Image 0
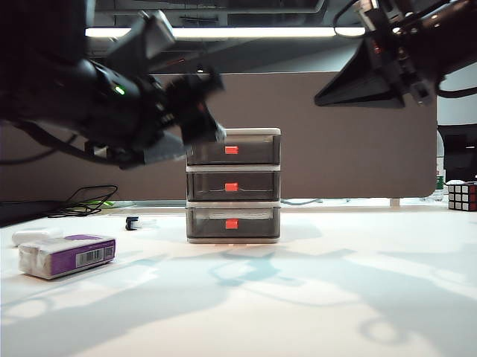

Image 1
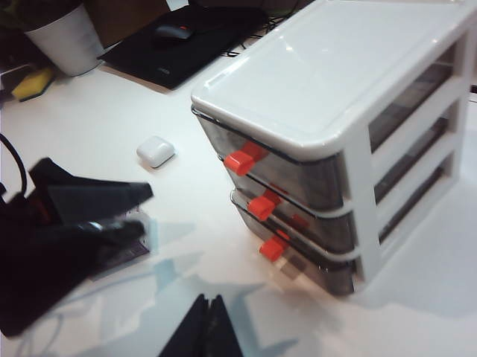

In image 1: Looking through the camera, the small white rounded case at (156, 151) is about 47.3 cm away.
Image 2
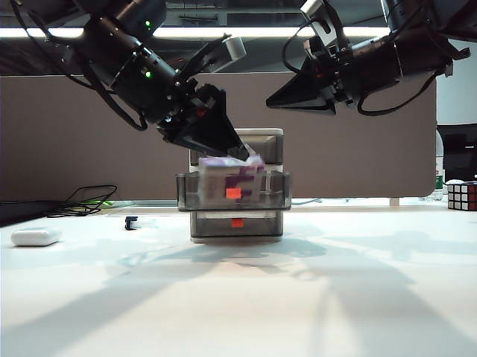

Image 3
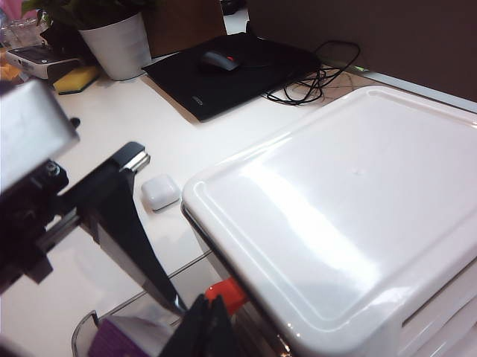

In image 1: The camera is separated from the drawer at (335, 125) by 17.8 cm.
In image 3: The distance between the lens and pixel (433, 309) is 16.1 cm.
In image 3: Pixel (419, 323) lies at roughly 16.0 cm from the camera.
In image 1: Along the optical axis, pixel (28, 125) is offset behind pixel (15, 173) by 14.1 cm.
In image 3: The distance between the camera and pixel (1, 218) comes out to 16.6 cm.
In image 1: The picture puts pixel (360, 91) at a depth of 19.3 cm.
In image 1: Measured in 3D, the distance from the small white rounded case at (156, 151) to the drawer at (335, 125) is 34.0 cm.
